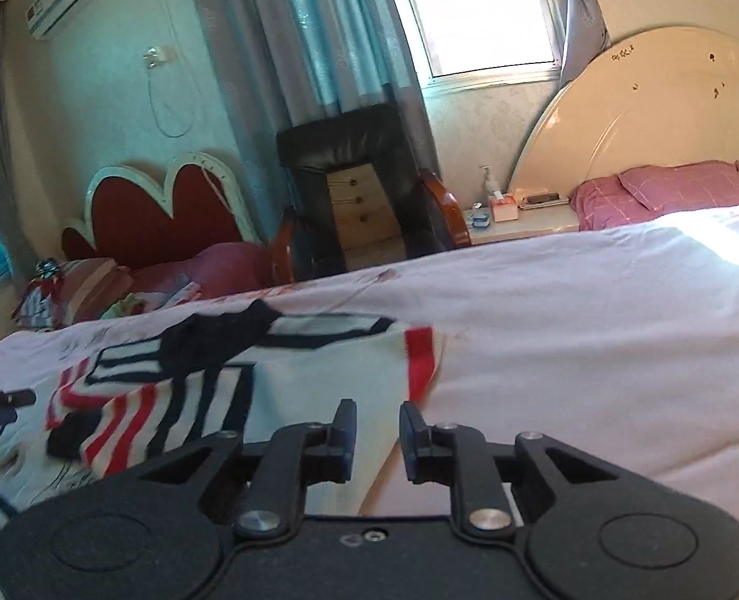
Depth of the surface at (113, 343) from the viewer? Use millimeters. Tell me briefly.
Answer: The camera is 462mm from the surface at (113, 343).
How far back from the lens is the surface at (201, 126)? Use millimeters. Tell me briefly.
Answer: About 1543mm.
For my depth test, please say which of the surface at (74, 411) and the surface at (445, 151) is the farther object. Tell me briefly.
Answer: The surface at (445, 151) is further.
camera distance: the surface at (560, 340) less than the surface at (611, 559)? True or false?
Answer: false
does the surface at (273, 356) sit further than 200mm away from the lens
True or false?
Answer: true
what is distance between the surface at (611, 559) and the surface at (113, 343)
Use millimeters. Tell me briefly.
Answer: roughly 580mm
